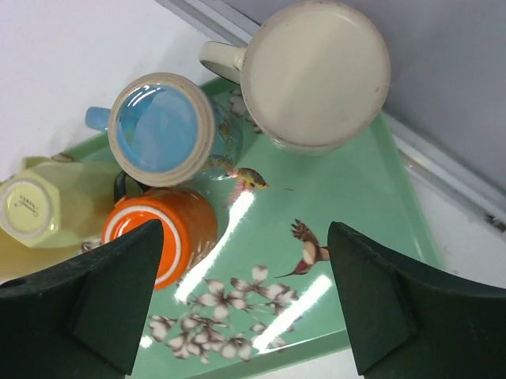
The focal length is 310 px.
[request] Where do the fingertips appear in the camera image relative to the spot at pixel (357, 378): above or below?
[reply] Above
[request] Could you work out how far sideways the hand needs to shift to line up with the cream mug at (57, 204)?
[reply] Left 15cm
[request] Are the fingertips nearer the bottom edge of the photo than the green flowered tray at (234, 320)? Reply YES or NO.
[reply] NO
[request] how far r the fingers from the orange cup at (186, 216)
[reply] 13cm
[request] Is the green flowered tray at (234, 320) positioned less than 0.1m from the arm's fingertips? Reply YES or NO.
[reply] NO
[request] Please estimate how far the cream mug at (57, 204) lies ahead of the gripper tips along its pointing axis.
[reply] 7cm
